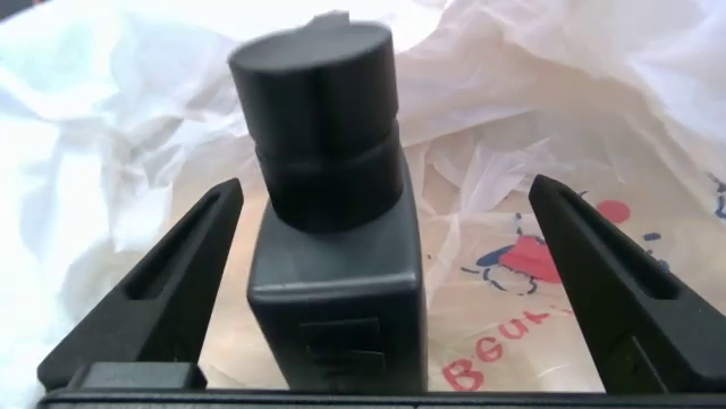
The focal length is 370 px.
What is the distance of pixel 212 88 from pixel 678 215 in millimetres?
221

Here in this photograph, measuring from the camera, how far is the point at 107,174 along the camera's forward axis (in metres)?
0.115

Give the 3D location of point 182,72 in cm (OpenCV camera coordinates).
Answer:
(-6.3, -4.7, 12.8)

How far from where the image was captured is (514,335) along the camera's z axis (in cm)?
15.3

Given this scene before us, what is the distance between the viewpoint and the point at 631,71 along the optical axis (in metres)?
0.129

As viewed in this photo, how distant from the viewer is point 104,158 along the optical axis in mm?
115

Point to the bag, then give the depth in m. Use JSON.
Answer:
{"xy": [590, 102], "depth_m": 0.170}

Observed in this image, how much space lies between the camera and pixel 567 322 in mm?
156

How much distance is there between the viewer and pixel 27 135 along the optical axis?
0.094 m

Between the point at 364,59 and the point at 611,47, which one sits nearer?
the point at 364,59

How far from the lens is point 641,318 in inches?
2.84

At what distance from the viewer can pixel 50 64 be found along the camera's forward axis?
0.099 m

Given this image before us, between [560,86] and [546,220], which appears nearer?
[546,220]

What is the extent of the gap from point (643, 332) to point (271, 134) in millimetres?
81

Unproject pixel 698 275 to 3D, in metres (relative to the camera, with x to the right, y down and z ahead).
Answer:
(0.148, 0.030, 0.163)

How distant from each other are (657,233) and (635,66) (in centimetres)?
9.8

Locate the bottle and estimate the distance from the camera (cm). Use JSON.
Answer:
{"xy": [329, 227], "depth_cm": 8.1}

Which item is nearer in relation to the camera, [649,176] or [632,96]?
[632,96]

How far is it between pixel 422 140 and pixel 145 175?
15.9cm
